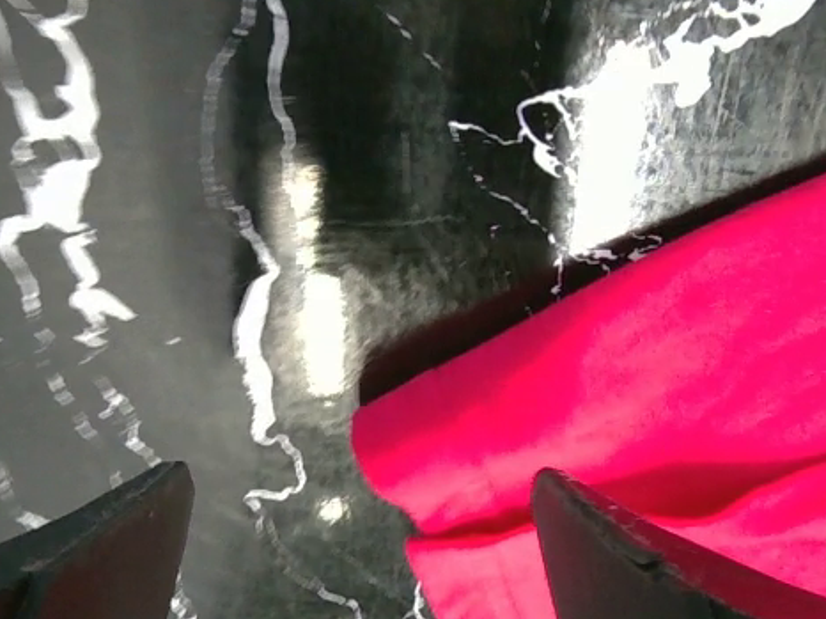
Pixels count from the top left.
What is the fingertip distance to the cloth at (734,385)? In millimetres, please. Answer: 87 mm.
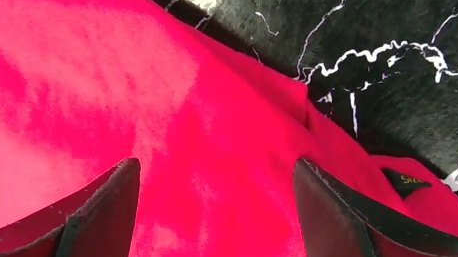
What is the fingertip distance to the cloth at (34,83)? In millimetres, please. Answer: 107 mm.
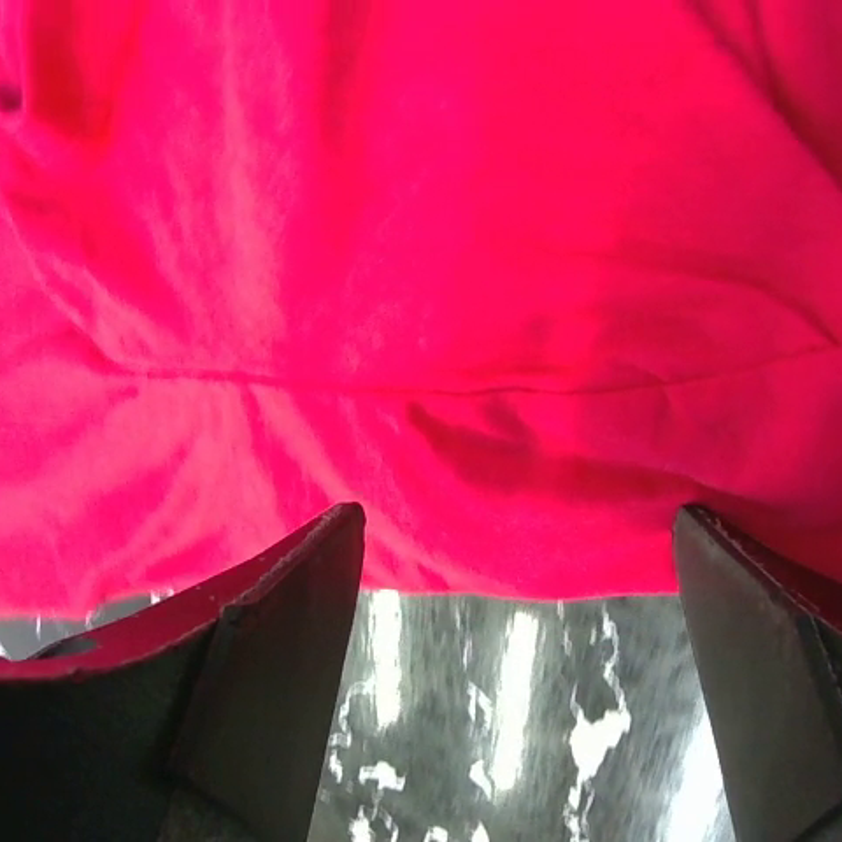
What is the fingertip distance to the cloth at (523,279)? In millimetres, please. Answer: 51 mm.
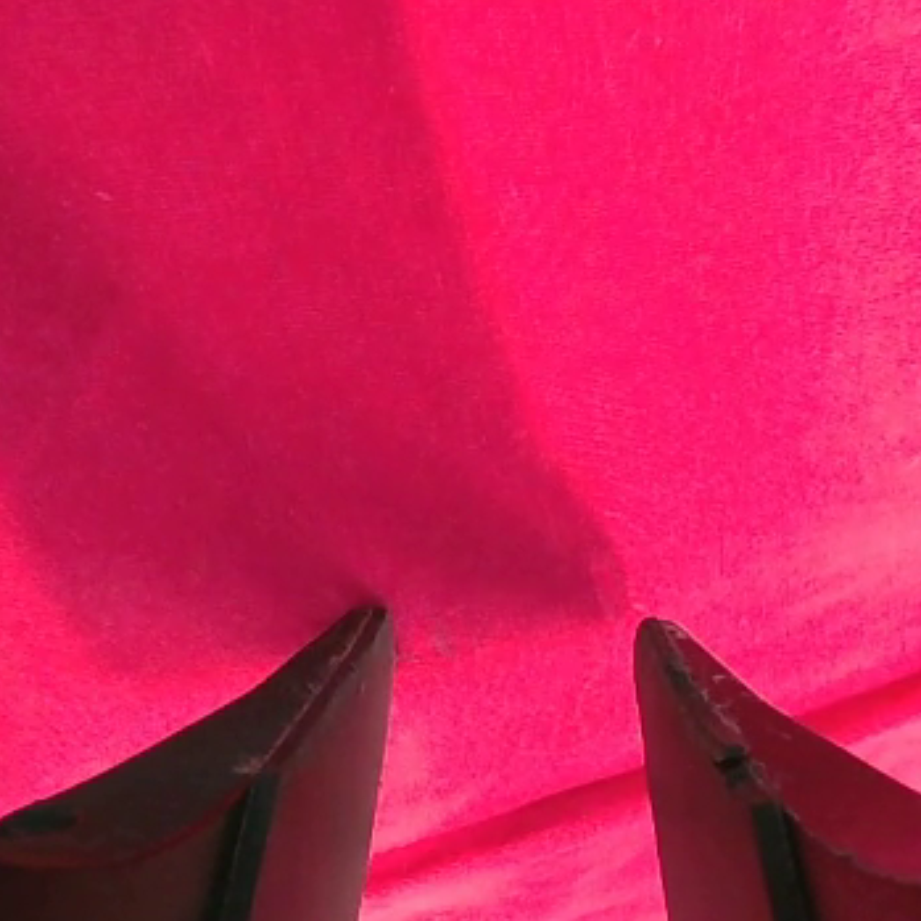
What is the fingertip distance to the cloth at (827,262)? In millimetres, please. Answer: 67 mm.
